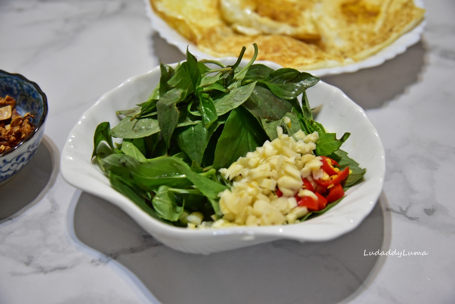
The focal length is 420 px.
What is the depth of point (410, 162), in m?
0.353
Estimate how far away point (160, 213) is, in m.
0.258
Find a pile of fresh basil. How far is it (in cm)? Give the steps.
Position in the image: (205, 132)
Endpoints: (103, 169), (317, 80)
Span in the image = sqrt((317 - 103)^2 + (169 - 80)^2) = 232 px
Physical span: about 15.6 cm
Depth = focal length * physical span / span in the image = 420 * 15.6 / 232 = 28.2 cm
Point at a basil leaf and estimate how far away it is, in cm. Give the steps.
Position in the image: (238, 137)
Endpoints: (216, 169), (252, 116)
Span in the image = sqrt((252 - 216)^2 + (169 - 116)^2) = 64 px
Physical span: about 4.3 cm
Depth = focal length * physical span / span in the image = 420 * 4.3 / 64 = 28.2 cm
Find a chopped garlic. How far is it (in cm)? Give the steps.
Position in the image: (266, 181)
Endpoints: (198, 227), (317, 135)
Span in the image = sqrt((317 - 198)^2 + (227 - 135)^2) = 150 px
Physical span: about 9.2 cm
Depth = focal length * physical span / span in the image = 420 * 9.2 / 150 = 25.8 cm
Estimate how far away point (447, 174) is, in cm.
34.3
